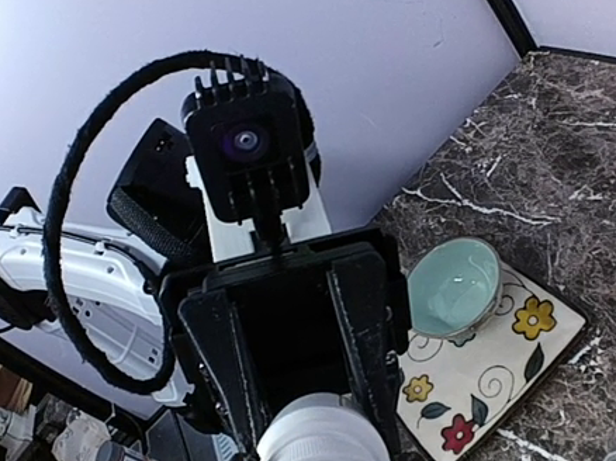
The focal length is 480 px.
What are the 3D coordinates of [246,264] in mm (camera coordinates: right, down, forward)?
(-25, 14, 193)

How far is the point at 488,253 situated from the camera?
0.471 m

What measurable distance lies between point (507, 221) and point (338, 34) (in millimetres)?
374

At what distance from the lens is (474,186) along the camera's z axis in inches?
25.65

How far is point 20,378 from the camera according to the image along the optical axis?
1.171 m

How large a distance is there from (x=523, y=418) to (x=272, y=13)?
0.609 metres

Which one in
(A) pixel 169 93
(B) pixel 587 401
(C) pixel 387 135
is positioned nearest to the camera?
(B) pixel 587 401

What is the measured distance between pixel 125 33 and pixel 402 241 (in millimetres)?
490

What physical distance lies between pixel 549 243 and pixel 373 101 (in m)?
0.373

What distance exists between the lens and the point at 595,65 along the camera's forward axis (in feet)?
2.020

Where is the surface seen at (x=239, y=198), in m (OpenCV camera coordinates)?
(-0.023, -0.011, 0.163)

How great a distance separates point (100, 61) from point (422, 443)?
62.0 cm

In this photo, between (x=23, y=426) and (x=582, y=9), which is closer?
(x=582, y=9)

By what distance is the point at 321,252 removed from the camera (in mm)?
195

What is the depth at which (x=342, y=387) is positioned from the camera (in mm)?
197

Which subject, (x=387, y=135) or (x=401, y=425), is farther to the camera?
(x=387, y=135)

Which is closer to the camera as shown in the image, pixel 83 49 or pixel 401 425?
pixel 401 425

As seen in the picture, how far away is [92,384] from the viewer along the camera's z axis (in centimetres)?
76.8

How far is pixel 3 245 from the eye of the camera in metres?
0.359

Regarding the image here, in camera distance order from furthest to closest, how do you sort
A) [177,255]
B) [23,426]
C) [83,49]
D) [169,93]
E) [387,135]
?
[23,426]
[387,135]
[169,93]
[83,49]
[177,255]

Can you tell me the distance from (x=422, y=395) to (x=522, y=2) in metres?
0.662

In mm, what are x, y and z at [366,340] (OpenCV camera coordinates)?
(19, 36, 154)

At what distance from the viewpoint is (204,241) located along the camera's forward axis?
0.256 m
